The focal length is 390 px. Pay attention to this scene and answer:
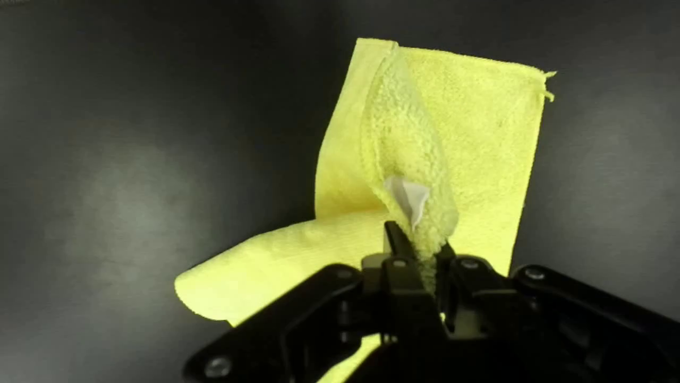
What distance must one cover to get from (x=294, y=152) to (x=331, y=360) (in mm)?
211

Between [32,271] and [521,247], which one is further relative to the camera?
[32,271]

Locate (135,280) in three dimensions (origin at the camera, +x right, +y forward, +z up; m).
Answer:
(-0.181, 0.342, -0.076)

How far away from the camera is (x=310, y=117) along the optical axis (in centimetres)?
30.1

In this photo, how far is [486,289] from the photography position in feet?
0.358

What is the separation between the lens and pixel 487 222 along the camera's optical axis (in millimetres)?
297

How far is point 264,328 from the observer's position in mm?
96

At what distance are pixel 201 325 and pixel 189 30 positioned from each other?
245mm

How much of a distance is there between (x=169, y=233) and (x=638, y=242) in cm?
37.1

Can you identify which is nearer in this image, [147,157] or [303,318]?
[303,318]

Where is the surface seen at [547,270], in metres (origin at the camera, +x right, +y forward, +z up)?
(0.064, 0.122, -0.024)

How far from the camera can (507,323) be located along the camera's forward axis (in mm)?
92

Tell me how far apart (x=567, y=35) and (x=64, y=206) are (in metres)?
0.421

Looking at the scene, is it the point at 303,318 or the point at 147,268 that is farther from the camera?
the point at 147,268

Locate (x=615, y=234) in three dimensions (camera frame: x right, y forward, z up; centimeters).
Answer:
(20.7, 29.5, -3.1)

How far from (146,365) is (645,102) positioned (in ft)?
1.505

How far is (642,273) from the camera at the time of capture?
0.298m

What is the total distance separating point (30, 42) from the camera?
313 mm

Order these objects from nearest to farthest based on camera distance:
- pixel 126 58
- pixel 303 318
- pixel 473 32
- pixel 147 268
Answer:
pixel 303 318 → pixel 473 32 → pixel 126 58 → pixel 147 268

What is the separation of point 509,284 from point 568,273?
22.1 cm

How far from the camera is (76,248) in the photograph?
1.123 ft

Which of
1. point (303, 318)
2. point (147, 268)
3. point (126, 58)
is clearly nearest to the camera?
point (303, 318)

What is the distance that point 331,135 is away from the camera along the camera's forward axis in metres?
0.291
